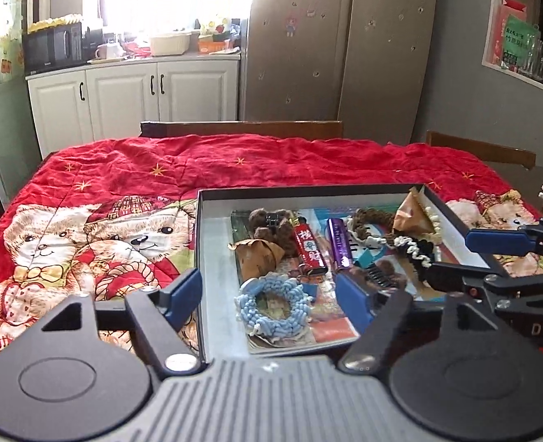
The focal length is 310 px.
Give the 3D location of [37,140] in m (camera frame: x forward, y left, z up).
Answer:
(1.625, 1.642, 0.529)

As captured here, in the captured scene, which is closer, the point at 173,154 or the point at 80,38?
the point at 173,154

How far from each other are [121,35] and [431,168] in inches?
74.73

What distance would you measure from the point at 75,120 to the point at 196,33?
922 millimetres

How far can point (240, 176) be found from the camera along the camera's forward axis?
45.9 cm

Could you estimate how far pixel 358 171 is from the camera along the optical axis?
50.7 cm

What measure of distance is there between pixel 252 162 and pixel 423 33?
1338 millimetres

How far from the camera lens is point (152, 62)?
143.0cm

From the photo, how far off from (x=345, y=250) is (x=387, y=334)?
0.831 feet

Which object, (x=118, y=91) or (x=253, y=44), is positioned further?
(x=118, y=91)

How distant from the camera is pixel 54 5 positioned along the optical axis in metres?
1.314

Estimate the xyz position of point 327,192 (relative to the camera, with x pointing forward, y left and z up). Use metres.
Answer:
(0.387, -0.071, 0.036)

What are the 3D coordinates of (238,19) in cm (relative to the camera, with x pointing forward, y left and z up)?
(158.2, 20.3, 123.2)

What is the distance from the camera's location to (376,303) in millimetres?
101

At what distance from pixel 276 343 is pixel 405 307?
0.549 feet

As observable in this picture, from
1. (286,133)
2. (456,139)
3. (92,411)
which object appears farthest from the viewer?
(456,139)

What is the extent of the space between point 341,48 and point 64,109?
1619mm

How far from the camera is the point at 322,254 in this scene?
315mm

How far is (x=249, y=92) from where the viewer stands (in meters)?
1.289

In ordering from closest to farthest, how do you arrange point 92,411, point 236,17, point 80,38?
point 92,411 < point 80,38 < point 236,17

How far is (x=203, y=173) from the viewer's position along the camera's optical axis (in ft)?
1.500

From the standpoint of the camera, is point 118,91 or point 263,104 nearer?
point 263,104

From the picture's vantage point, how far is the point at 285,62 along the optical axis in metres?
1.219
